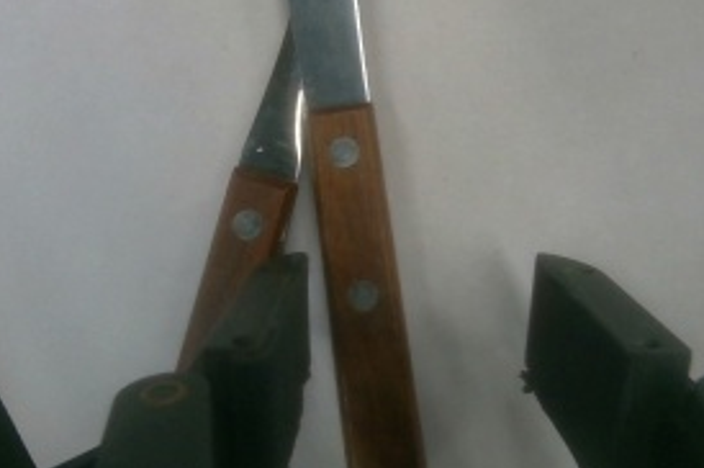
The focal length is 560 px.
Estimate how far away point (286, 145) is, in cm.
11.8
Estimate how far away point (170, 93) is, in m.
0.121
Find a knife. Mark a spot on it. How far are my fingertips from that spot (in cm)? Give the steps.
Where the fingertips would meet: at (413, 290), depth ≈ 11.2 cm
Knife: at (384, 441), depth ≈ 11.5 cm
Forward = object depth - fingertip depth = 11.5 - 11.2 = 0.3 cm
Right of the fingertips ≈ -0.6 cm
Down from the fingertips ≈ 3.1 cm
Straight-line distance = √(forward² + right² + down²) = √(0.3² + (-0.6)² + 3.1²) = 3.2 cm
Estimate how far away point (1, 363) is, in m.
0.121
